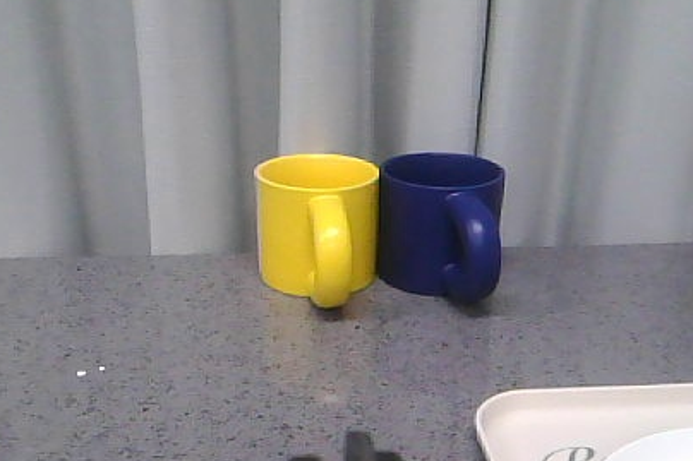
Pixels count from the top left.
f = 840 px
**Question:** If the blue mug located at column 438, row 249 is struck on the side facing toward the yellow mug located at column 316, row 197, which way does it get knocked from the camera's view, right or left?
**Answer:** Right.

**Question:** Which way would a fan aimed from the blue mug located at column 438, row 249 at the yellow mug located at column 316, row 197 push the air, left or right as seen by the camera?
**Answer:** Left.

